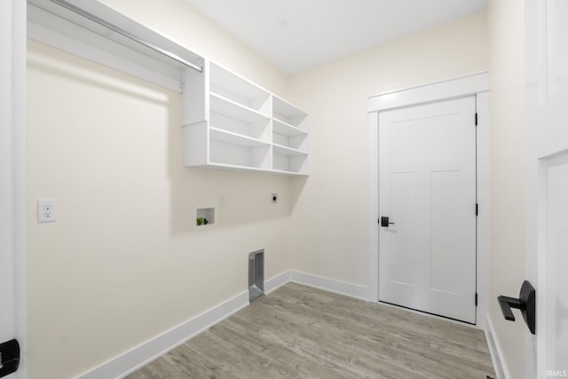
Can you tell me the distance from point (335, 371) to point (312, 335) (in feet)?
1.37

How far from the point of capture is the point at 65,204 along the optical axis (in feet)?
4.67

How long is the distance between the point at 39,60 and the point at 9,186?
1294 millimetres

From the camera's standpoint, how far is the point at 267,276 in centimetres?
297

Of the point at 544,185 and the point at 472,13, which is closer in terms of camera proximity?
the point at 544,185

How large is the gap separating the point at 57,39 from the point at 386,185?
2833 mm

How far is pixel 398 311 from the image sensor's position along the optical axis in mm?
2492

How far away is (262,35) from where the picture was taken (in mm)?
2521

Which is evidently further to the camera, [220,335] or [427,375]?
[220,335]

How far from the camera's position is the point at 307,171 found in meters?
3.18

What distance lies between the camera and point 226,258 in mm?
2459

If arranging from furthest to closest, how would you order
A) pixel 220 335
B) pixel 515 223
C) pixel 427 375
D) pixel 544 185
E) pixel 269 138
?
1. pixel 269 138
2. pixel 220 335
3. pixel 427 375
4. pixel 515 223
5. pixel 544 185

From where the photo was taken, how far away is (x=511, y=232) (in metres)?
1.35

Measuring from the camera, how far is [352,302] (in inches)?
107

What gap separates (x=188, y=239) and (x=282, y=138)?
69.9 inches

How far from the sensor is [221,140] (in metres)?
2.36

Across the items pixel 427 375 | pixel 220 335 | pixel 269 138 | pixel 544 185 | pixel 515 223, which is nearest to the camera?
pixel 544 185

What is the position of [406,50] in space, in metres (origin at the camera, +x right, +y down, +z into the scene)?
(1.27, -1.45, 2.53)

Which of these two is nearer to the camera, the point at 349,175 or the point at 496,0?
the point at 496,0

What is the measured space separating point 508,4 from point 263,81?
2190mm

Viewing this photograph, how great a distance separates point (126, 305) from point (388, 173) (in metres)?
2.60

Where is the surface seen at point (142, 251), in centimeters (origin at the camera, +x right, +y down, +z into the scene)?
(-104, 46, 178)

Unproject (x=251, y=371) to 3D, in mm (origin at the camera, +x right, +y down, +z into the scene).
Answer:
(-227, 1274, 1701)
